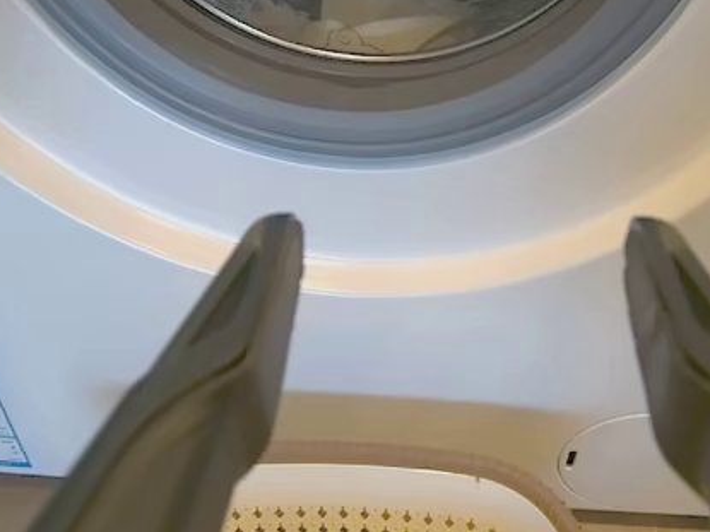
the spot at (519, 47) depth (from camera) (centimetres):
39
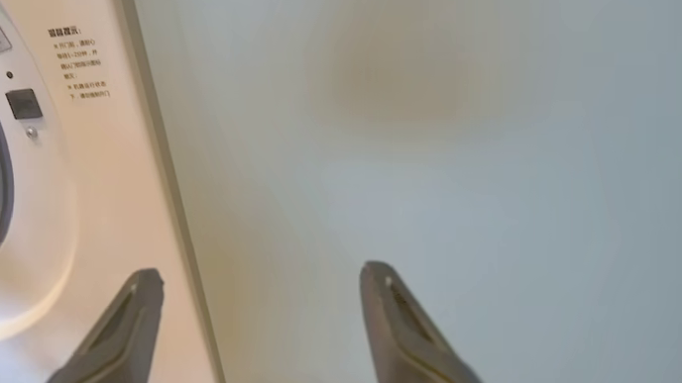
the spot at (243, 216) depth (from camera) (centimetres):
36
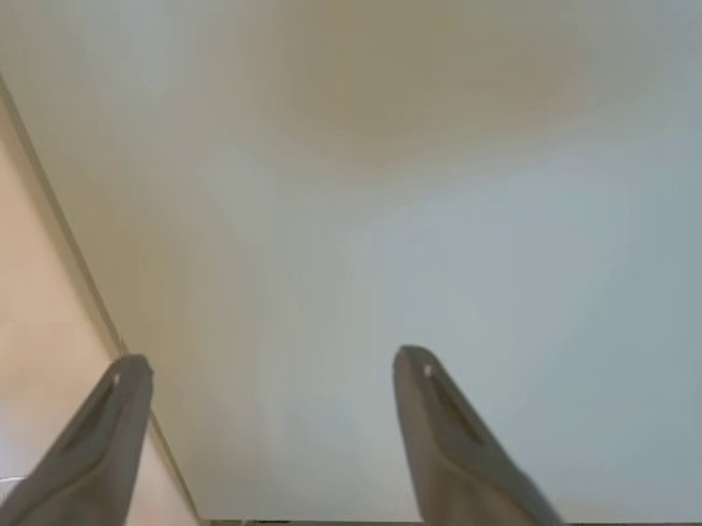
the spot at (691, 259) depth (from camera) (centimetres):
27
